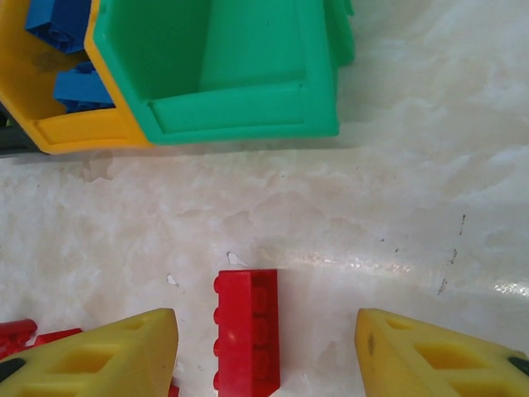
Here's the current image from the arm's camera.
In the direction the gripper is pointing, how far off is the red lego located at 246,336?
Still 0.044 m.

